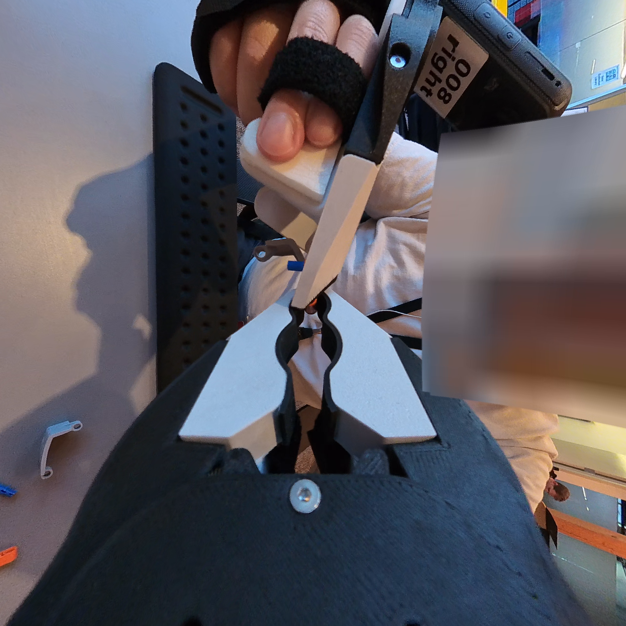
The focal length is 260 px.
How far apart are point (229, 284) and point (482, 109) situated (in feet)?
0.990

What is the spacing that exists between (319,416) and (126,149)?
0.490 m

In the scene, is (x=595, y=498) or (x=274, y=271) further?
(x=595, y=498)

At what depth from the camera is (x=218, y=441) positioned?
0.064 metres

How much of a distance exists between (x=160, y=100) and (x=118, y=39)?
6.3 centimetres

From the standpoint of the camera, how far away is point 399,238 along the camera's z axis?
39.9 cm

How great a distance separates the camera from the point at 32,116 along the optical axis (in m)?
0.231

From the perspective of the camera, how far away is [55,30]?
241 millimetres

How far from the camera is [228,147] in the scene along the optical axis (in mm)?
352

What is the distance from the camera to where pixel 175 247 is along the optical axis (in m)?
0.302

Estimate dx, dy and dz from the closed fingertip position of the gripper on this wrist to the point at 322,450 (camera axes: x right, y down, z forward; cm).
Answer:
(1.6, 23.6, 27.3)

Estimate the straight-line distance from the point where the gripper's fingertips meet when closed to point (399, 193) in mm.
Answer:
329

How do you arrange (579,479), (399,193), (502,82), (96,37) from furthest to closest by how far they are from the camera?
(579,479) → (399,193) → (96,37) → (502,82)

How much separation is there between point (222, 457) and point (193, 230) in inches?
12.33

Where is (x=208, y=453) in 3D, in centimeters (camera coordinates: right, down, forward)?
(-2.4, 3.3, 6.1)

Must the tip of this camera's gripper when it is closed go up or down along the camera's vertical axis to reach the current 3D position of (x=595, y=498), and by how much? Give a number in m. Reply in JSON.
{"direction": "down", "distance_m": 2.654}

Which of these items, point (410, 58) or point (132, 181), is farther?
point (132, 181)

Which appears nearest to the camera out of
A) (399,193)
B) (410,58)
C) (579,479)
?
(410,58)

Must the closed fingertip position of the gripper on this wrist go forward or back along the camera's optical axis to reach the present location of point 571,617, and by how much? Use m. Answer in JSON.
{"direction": "back", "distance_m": 0.113}

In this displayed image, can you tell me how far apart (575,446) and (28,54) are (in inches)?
221.28

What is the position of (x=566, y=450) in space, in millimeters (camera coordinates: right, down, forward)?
(3589, 1953, 3723)

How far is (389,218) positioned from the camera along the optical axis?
16.39 inches

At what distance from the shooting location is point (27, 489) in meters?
0.230

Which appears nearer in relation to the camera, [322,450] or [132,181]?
[132,181]

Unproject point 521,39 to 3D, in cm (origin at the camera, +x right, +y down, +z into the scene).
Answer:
(10.4, -13.6, 13.0)

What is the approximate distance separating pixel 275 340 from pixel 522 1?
6.981 metres

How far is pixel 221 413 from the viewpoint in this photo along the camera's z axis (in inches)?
2.76
